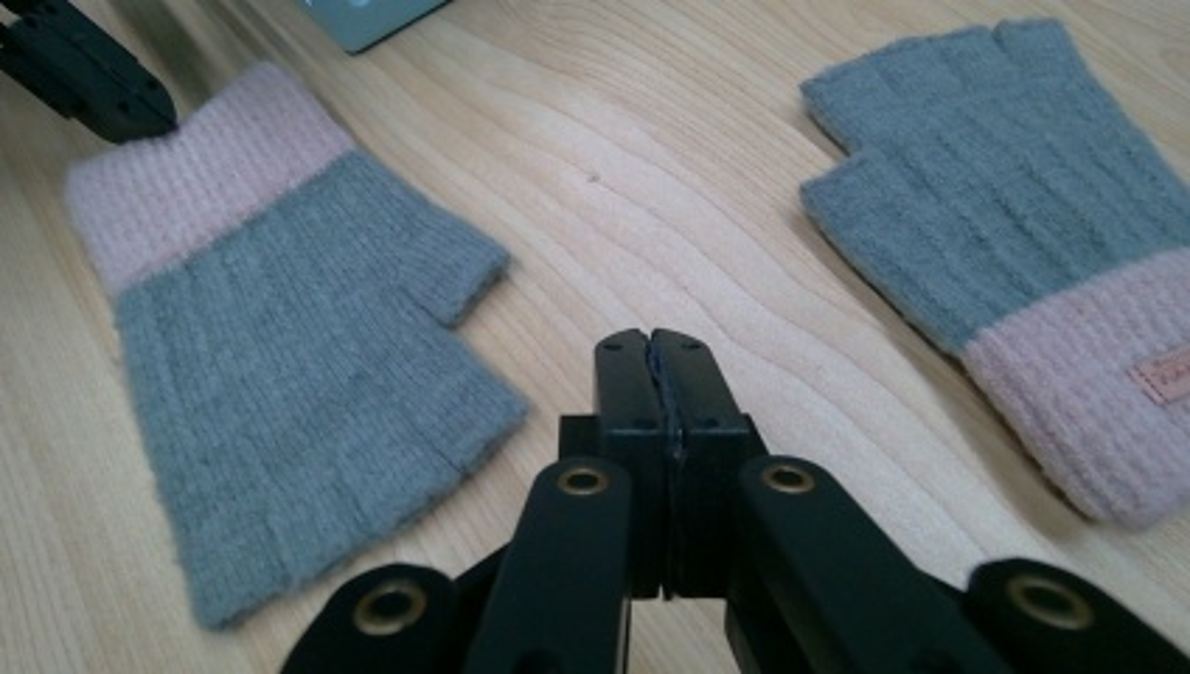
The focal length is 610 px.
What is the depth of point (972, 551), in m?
0.147
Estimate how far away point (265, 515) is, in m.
0.151
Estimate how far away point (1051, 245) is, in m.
0.162
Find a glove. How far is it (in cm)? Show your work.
Location: (290, 273)
Edges: (126, 381), (507, 263)
Size in pixels = sqrt((507 - 126)**2 + (381 - 263)**2) = 399 px
Real size ~ 11.6 cm
Depth = focal length * real size / size in pixels = 610 * 11.6 / 399 = 17.7 cm
